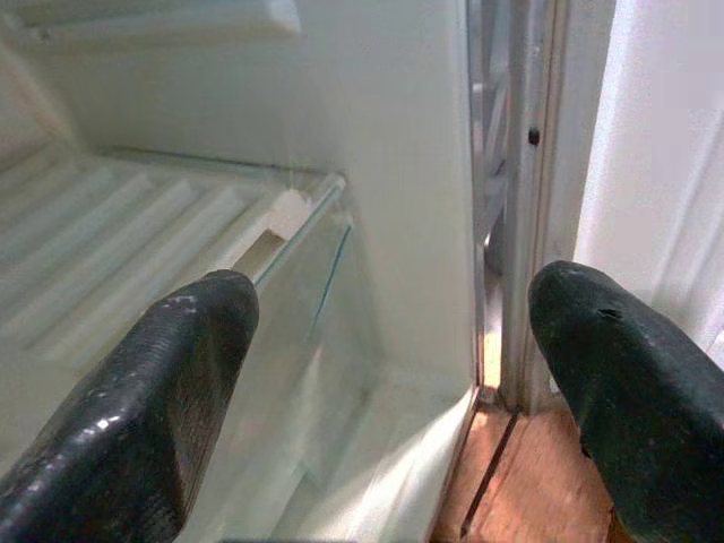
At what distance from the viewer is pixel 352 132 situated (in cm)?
25.7

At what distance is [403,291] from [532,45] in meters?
0.19

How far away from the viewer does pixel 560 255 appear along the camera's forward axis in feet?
0.89

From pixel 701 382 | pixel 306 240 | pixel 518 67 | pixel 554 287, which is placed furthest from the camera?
pixel 306 240

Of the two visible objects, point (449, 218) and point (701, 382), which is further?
point (449, 218)

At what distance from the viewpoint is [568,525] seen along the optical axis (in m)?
0.36

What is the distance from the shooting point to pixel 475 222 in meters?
0.27

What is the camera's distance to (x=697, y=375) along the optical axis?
62 millimetres

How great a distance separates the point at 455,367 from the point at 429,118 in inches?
8.70

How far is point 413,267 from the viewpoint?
12.51 inches

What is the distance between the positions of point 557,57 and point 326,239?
0.499ft

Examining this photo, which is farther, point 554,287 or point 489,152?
point 489,152

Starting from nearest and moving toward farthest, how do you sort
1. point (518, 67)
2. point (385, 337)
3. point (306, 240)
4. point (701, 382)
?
point (701, 382) → point (518, 67) → point (306, 240) → point (385, 337)

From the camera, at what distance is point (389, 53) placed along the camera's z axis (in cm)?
21.8

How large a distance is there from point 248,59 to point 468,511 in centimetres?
37.0

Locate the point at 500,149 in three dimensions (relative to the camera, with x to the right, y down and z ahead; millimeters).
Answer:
(69, -61, 235)

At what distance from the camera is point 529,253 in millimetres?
278

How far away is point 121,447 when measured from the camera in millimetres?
57

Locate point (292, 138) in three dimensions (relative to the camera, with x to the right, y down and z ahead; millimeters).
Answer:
(-44, -77, 273)

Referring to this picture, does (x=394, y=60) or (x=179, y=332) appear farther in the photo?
(x=394, y=60)

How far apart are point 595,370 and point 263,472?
262mm

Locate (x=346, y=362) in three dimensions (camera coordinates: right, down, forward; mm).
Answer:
(-15, 73, 361)

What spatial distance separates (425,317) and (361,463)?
0.416ft
